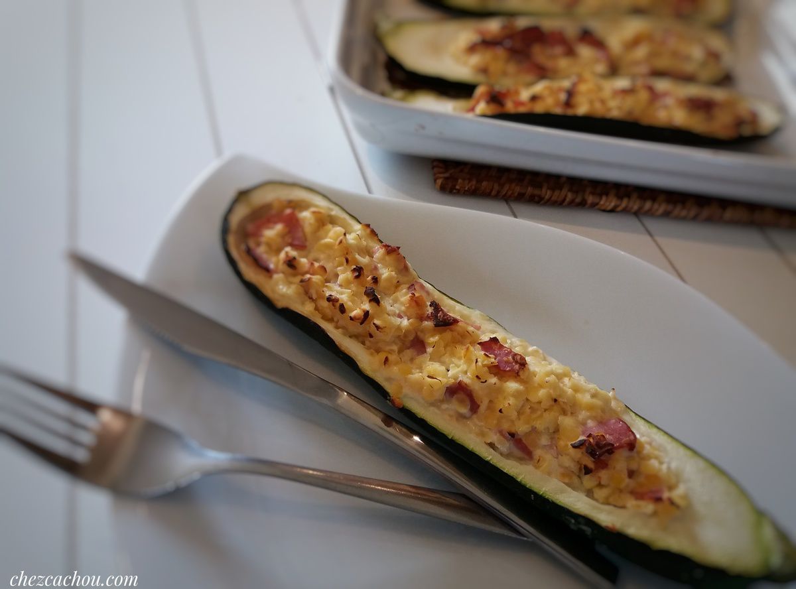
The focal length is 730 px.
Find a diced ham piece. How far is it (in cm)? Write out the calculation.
Location: (284, 220)
Endpoints: (252, 221), (303, 231)
Apparent span = √((303 - 252)² + (231 - 221)²) = 52 px
Physical span ≈ 1.7 cm
Depth = focal length · physical span / apparent span = 730 · 1.7 / 52 = 23.9 cm
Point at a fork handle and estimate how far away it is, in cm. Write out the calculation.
Location: (375, 491)
Endpoints: (219, 458), (523, 536)
Apparent span = √((523 - 219)² + (536 - 458)²) = 314 px
Physical span ≈ 8.6 cm
Depth = focal length · physical span / apparent span = 730 · 8.6 / 314 = 20.0 cm
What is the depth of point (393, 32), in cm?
31.4
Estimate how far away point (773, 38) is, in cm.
32.1
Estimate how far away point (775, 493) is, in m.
0.193
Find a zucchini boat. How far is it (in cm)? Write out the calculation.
Location: (620, 107)
Endpoints: (387, 95), (783, 117)
Apparent span = √((783 - 387)² + (117 - 95)²) = 397 px
Physical span ≈ 15.5 cm
Depth = focal length · physical span / apparent span = 730 · 15.5 / 397 = 28.5 cm
